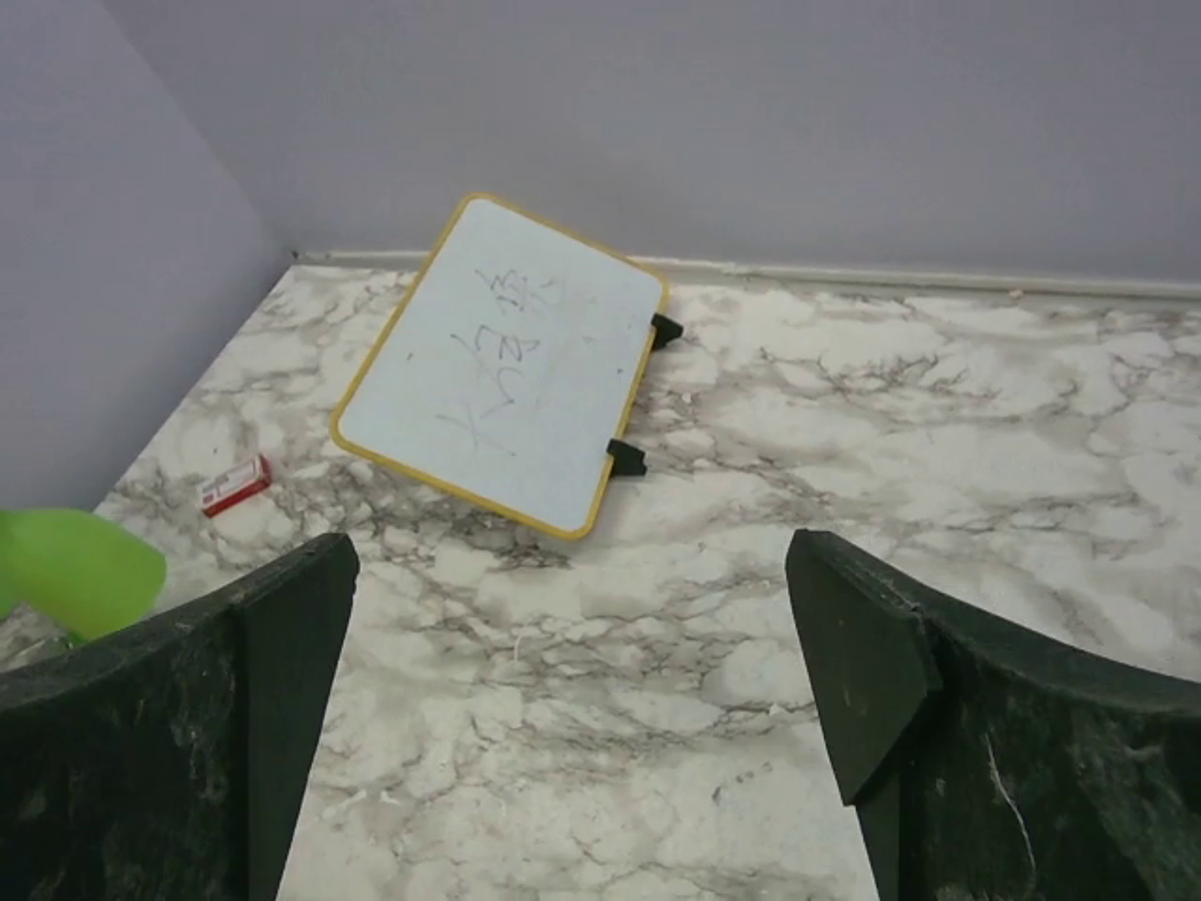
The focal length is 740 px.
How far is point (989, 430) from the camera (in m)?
0.562
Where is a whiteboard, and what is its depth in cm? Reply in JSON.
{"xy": [494, 389], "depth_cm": 60.0}
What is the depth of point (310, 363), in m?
0.829
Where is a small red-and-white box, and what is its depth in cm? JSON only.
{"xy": [244, 479], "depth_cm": 72.4}
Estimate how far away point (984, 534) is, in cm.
51.6
